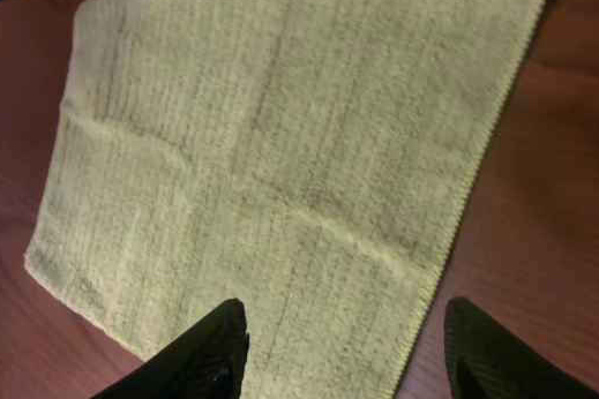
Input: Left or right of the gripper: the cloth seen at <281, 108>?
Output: For the cloth seen at <281, 108>, it's left.
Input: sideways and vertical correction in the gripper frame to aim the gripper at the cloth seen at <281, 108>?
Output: It's 1.4 inches left and 0.9 inches up in the gripper's frame.
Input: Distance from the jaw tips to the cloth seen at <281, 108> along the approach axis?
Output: 5.7 inches along the approach axis.
